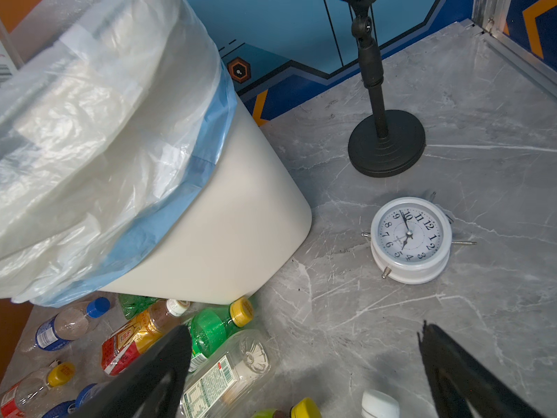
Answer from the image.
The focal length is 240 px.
Question: Which way, left or right, should you tell someone standing behind the camera and facing the same way to turn so the white alarm clock is straight ahead?
Answer: right

Question: Plotting raw top-origin pixel (x, y) centers on a standard y-up chart, which point sits nearer the chart's top, the white alarm clock or the white cap at (379, 404)?
Answer: the white cap

